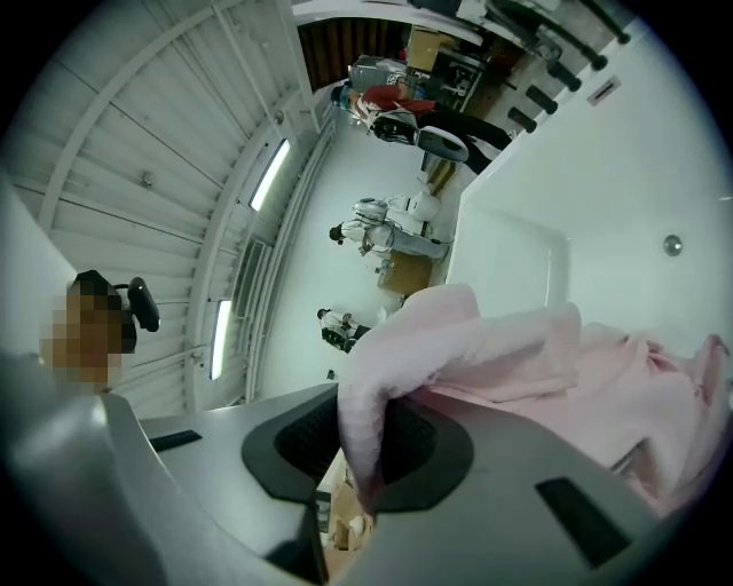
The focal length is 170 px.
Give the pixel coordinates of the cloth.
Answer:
[515,356]

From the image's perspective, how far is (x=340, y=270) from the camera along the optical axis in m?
3.296

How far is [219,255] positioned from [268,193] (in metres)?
1.403

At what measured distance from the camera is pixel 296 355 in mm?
3297

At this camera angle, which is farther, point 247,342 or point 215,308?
point 247,342

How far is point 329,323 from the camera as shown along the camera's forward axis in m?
2.740

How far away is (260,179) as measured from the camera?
1.847 m

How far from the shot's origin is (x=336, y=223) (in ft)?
10.785

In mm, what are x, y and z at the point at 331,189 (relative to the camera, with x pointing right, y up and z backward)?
(-628, 2338, -3285)

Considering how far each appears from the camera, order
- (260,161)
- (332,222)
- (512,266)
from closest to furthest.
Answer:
(512,266), (260,161), (332,222)

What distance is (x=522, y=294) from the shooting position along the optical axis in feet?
1.895

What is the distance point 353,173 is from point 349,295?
269.0cm

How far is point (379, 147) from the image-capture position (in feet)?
10.810

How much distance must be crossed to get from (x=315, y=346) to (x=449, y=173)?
402.7 centimetres

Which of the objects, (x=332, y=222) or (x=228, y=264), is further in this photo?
(x=332, y=222)

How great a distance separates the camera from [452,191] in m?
2.234

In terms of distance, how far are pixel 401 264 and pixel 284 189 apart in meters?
2.721

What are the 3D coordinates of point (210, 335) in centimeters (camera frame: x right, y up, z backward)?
(-226.6, -55.1, -208.2)
